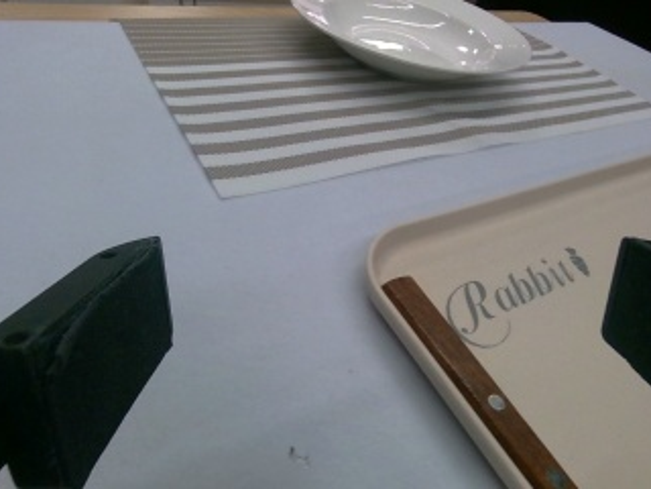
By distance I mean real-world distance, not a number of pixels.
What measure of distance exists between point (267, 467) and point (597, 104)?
43.2cm

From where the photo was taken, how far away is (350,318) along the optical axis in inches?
7.21

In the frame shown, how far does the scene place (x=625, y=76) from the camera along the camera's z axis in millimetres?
480

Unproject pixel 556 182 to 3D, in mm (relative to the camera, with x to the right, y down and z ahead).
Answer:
(142, -38, 266)

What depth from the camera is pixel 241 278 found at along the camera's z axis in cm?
19.0

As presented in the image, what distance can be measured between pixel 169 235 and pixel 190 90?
0.136 metres

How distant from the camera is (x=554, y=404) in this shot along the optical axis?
0.168m

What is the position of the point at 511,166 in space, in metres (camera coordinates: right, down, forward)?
(0.128, -0.054, 0.298)

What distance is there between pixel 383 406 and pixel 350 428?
0.59 inches

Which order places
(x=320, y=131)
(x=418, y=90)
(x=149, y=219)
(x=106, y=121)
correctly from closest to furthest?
(x=149, y=219), (x=106, y=121), (x=320, y=131), (x=418, y=90)

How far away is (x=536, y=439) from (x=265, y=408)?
91 mm

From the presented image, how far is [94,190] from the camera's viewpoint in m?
0.214

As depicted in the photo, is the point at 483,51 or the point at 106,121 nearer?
the point at 106,121

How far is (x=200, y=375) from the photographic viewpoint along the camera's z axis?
0.156 m

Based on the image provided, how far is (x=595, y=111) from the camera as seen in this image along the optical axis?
0.393m

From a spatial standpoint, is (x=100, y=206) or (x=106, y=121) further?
(x=106, y=121)

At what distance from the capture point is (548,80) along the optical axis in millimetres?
427
